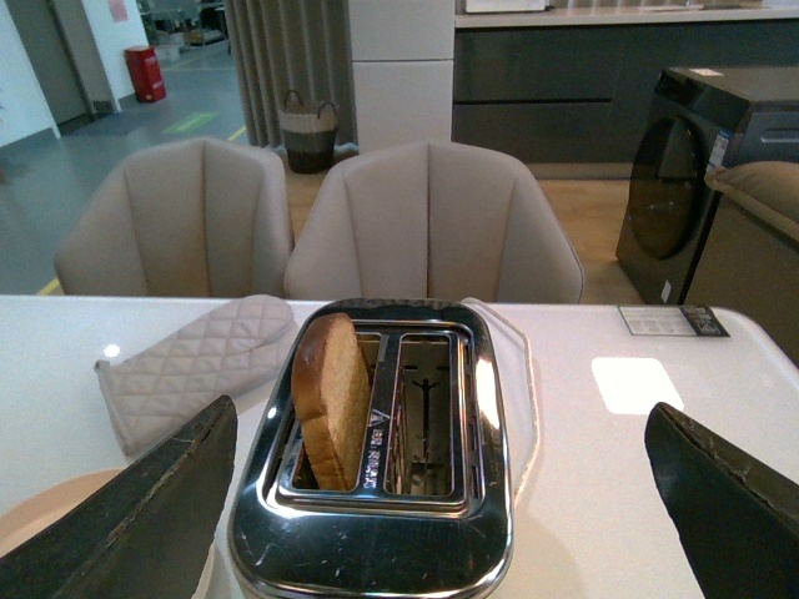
the slice at (333, 399) left-right relation to gripper: left
fingertips to the slice at (333, 399) along approach axis: 0.160m
